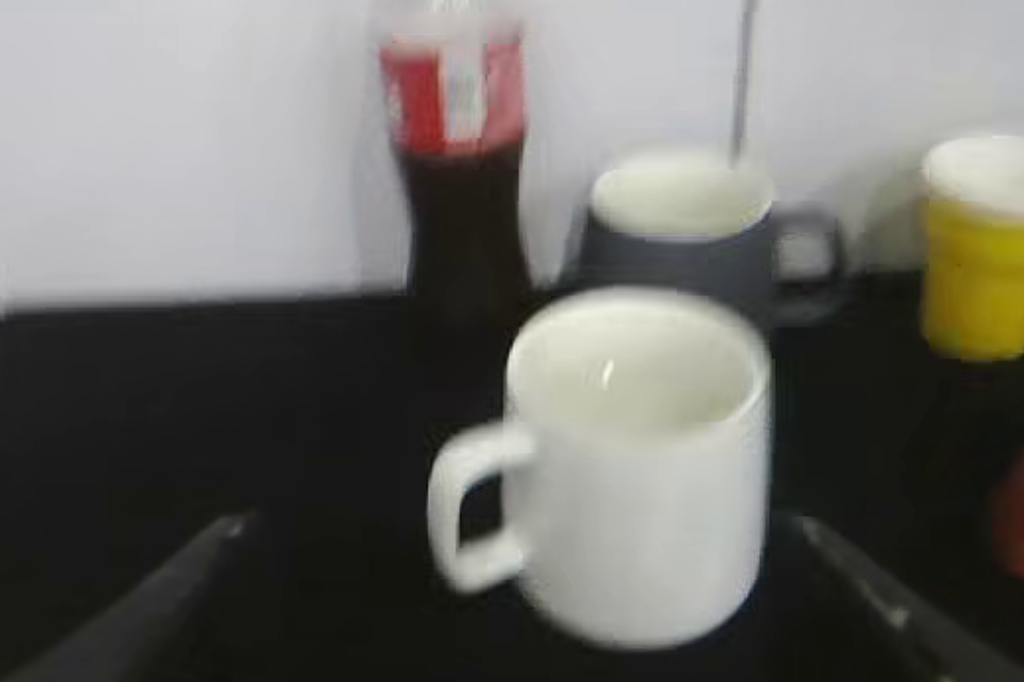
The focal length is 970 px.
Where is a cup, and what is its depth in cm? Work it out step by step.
Location: (1015, 202)
Edges: (1015, 358), (1018, 137)
Size in pixels = √((1018 − 1015)² + (358 − 137)²) = 221 px
Physical size ≈ 9.8 cm
Distance = focal length × physical size / size in pixels = 970 × 9.8 / 221 = 43.0 cm
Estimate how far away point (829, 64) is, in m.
0.443
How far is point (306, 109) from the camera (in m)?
0.468
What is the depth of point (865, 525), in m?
0.337
